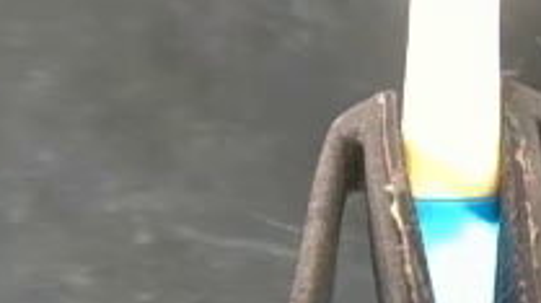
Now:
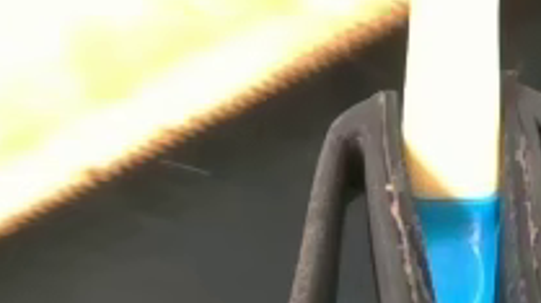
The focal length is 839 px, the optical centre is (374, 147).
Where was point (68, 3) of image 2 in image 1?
out of view
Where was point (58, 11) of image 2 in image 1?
out of view
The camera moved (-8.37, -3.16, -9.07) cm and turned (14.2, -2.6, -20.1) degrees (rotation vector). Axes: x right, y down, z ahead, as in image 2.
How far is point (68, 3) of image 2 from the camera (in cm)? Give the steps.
In image 1: out of view, so can't triangulate
Depth ≈ 25.2 cm
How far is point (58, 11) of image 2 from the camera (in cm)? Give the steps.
In image 1: out of view, so can't triangulate
Depth ≈ 25.2 cm
